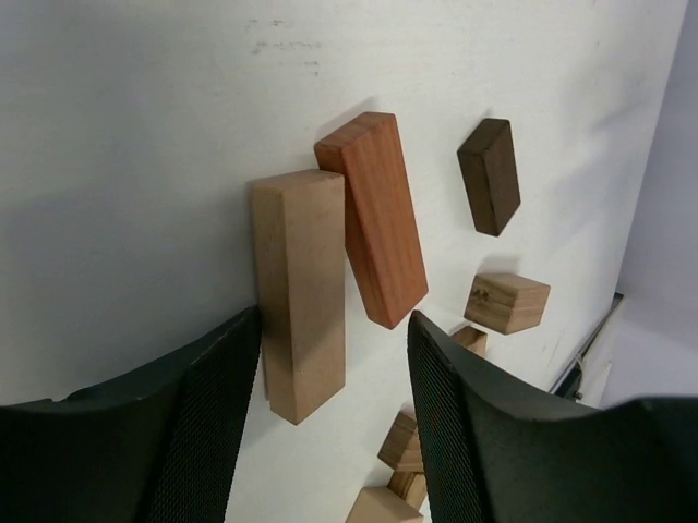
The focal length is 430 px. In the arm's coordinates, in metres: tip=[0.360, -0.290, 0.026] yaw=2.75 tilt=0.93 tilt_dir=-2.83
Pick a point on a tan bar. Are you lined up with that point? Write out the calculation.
Tan bar: at (296, 284)
Spot straight below the gripper: (320, 309)
Gap right in the picture ≈ -0.011 m
Gap up in the picture ≈ 0.013 m
Picture right, in the arm's axes = (cos(yaw), sin(yaw)) = (cos(2.75), sin(2.75)) = (-0.924, 0.382)
Picture up, in the arm's axes = (-sin(yaw), cos(yaw)) = (-0.382, -0.924)
Move = gap right × picture right + gap up × picture up = -0.011 × (-0.924, 0.382) + 0.013 × (-0.382, -0.924) = (0.005, -0.016) m
Goal = tip + move = (0.360, -0.290) + (0.005, -0.016) = (0.365, -0.306) m
Distance to move = √(0.005² + (-0.016)²) = 0.017 m
Lined up (within 0.02 m)? 0.017 < 0.02, so yes
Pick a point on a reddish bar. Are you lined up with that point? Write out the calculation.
Reddish bar: at (376, 218)
Spot straight below the gripper: (320, 309)
Gap right in the picture ≈ 0.028 m
Gap up in the picture ≈ 0.029 m
Picture right, in the arm's axes = (cos(yaw), sin(yaw)) = (cos(2.75), sin(2.75)) = (-0.924, 0.382)
Picture up, in the arm's axes = (-sin(yaw), cos(yaw)) = (-0.382, -0.924)
Move = gap right × picture right + gap up × picture up = 0.028 × (-0.924, 0.382) + 0.029 × (-0.382, -0.924) = (-0.037, -0.016) m
Goal = tip + move = (0.360, -0.290) + (-0.037, -0.016) = (0.323, -0.306) m
Distance to move = √((-0.037)² + (-0.016)²) = 0.040 m
Lined up (within 0.02 m)? 0.040 ≥ 0.02, so no
